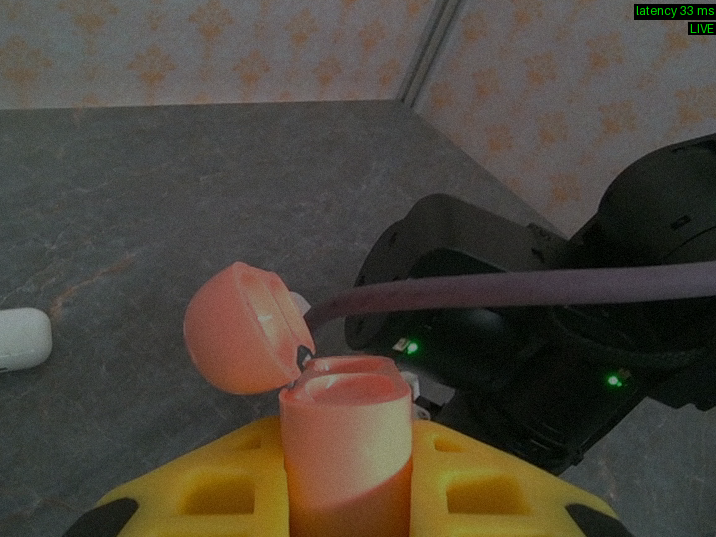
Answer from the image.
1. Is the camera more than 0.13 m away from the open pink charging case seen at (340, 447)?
no
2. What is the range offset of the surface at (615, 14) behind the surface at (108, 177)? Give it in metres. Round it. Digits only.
0.20
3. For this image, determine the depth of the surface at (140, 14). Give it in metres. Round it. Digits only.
0.54
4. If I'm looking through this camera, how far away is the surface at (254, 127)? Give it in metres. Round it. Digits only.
0.64
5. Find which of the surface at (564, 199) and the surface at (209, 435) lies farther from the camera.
surface at (564, 199)
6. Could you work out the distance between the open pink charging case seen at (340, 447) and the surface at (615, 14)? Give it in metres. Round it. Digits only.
0.79
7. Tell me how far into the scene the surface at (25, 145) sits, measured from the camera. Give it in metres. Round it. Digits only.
0.46
